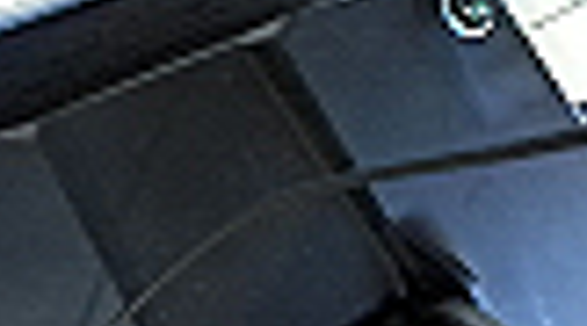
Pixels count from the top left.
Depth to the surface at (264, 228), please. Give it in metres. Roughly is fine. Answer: 0.51 m.
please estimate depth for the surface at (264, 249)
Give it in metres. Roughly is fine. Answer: 0.50 m.
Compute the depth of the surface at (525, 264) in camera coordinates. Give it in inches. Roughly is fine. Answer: 21 in.
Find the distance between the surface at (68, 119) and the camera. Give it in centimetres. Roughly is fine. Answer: 51 cm.
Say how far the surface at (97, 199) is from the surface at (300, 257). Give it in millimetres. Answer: 156 mm.
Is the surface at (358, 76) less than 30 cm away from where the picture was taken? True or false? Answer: False.
